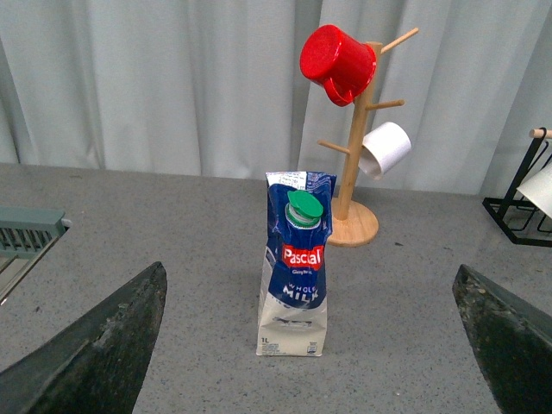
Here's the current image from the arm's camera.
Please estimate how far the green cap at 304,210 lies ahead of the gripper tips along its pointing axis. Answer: approx. 0.170 m
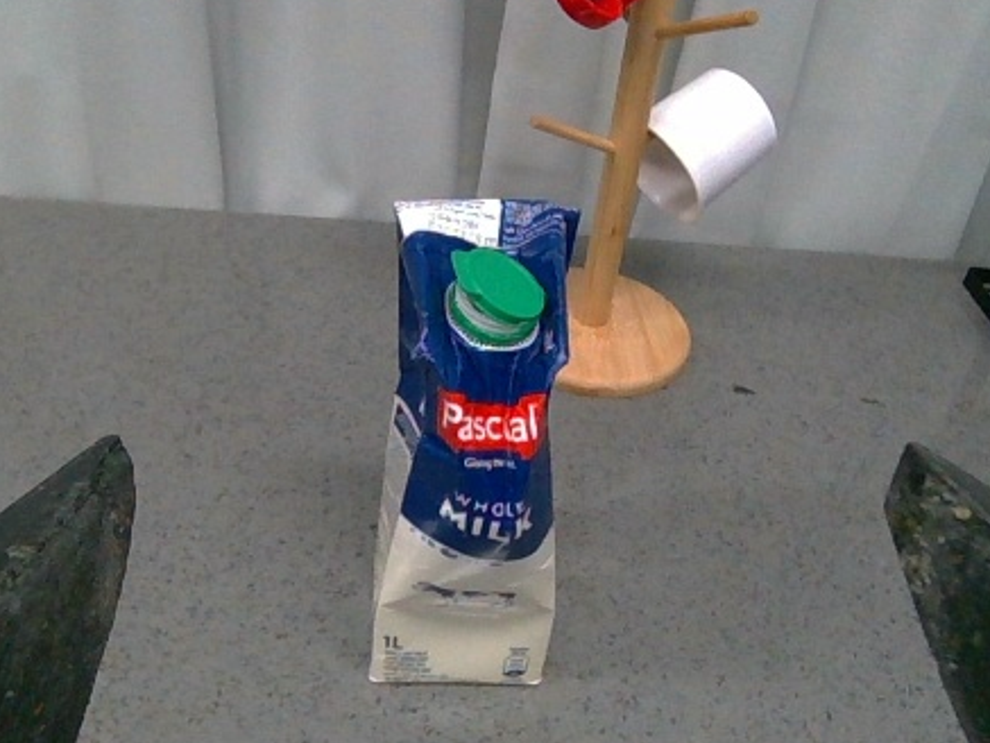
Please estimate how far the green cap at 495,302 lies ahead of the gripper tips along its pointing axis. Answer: approx. 0.170 m
